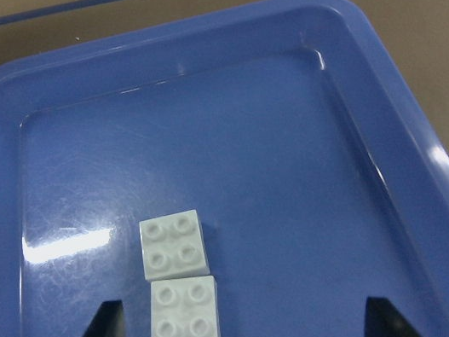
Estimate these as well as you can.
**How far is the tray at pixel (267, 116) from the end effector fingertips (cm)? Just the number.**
13.9

